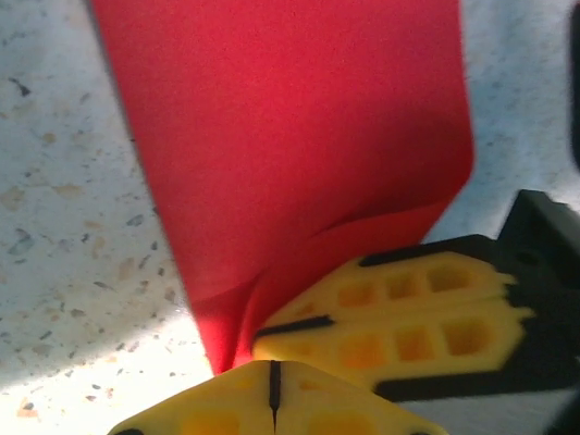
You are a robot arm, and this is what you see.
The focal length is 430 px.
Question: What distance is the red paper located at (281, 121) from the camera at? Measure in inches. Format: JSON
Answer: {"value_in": 3.9}

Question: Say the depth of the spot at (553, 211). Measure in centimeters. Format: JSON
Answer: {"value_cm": 13.0}

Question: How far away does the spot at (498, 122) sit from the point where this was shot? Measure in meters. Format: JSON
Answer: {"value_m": 0.156}

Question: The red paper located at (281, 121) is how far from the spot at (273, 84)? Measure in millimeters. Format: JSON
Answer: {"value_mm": 9}

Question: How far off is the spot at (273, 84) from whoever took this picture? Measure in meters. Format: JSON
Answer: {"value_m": 0.095}

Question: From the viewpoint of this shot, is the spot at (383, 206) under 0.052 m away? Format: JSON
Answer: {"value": false}

